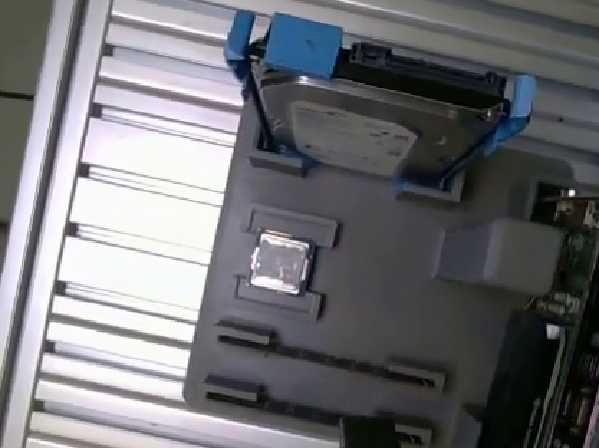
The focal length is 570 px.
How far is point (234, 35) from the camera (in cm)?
20.3
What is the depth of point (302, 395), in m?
0.364
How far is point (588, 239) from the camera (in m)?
0.294
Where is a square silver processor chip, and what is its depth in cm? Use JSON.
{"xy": [279, 267], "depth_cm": 35.1}
